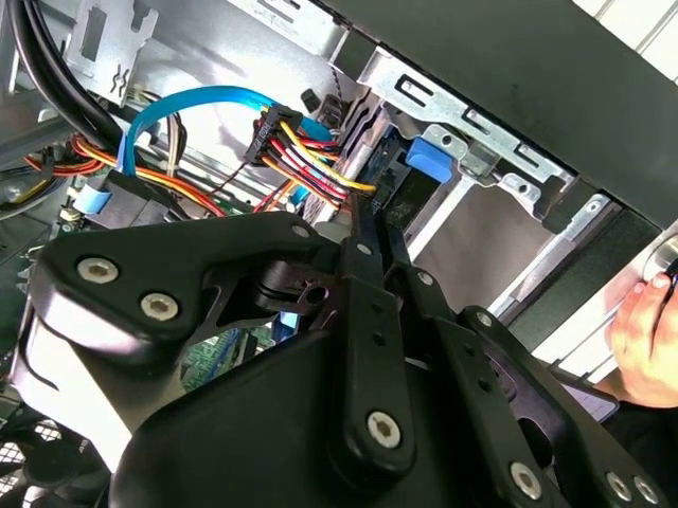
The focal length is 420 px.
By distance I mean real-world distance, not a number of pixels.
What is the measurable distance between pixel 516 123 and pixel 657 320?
12.44 inches

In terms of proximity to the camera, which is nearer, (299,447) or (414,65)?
(299,447)

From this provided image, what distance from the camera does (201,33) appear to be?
0.271m

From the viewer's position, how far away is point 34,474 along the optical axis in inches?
12.13

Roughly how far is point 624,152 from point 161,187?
22.5 centimetres

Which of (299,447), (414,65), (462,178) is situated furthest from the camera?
(462,178)

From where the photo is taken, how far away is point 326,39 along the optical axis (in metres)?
0.123

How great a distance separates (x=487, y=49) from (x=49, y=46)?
0.162 m

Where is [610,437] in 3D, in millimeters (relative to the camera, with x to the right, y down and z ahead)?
(59, 40, 89)

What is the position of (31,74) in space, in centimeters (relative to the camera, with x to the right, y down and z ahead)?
(-12.3, -7.1, 16.6)

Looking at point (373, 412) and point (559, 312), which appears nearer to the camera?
point (373, 412)

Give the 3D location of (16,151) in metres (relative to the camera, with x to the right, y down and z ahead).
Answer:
(-0.166, -0.052, 0.215)

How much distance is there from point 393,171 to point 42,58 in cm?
14.5

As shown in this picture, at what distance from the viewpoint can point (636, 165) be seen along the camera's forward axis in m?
0.137

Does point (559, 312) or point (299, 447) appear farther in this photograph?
point (559, 312)

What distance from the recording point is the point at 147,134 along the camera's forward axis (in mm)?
297

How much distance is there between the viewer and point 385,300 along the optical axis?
9.7 centimetres

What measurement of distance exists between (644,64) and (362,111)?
125 mm

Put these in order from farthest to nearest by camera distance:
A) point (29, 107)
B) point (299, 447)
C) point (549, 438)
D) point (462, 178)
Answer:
point (29, 107)
point (462, 178)
point (549, 438)
point (299, 447)

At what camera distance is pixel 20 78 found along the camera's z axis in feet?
0.639

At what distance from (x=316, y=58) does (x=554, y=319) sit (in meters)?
0.217

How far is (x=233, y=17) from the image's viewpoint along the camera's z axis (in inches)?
10.48

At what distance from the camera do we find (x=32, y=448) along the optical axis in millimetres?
327
